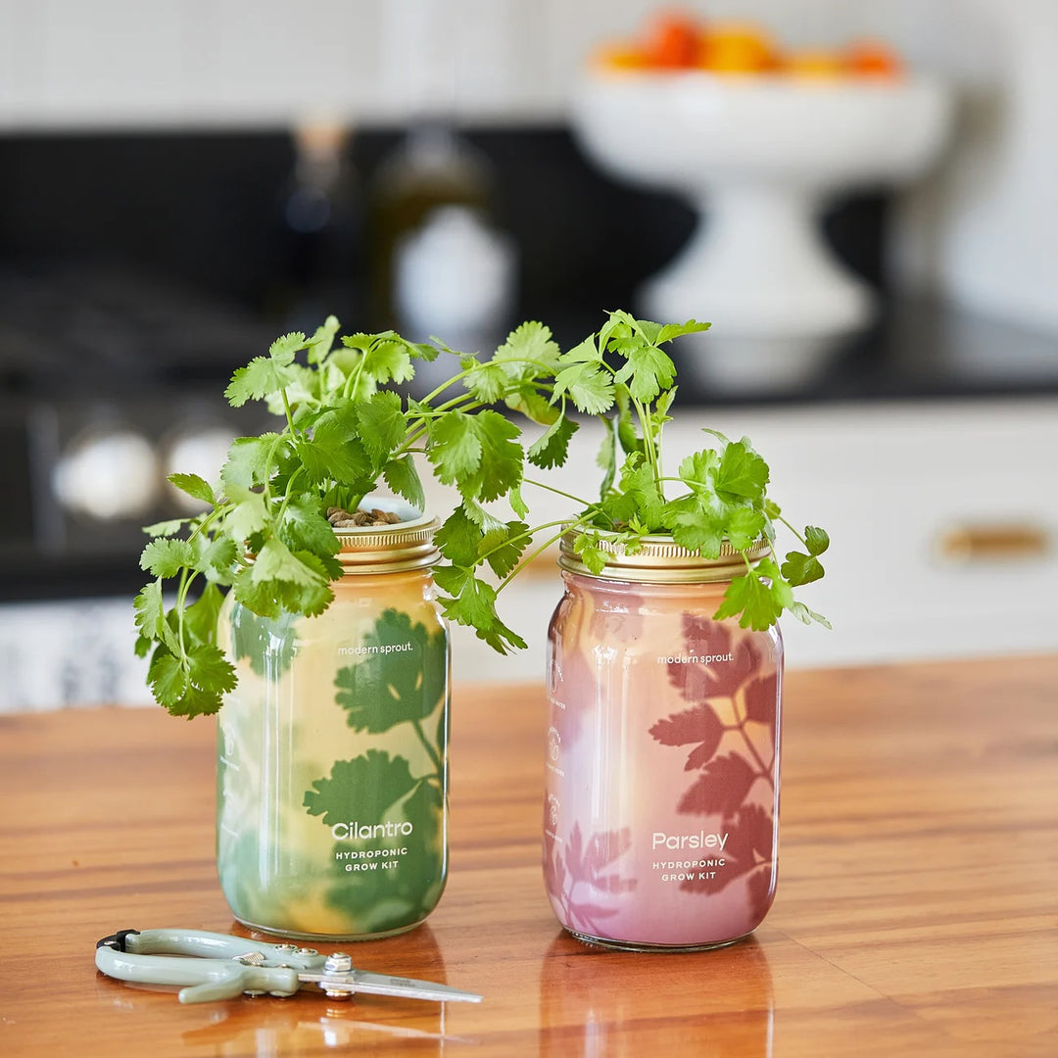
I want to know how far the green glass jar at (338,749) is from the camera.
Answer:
43.3 inches.
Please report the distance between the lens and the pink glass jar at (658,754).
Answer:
43.1 inches.
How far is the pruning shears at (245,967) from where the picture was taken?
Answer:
41.9 inches.
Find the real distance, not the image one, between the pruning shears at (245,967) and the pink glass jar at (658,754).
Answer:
7.2 inches.
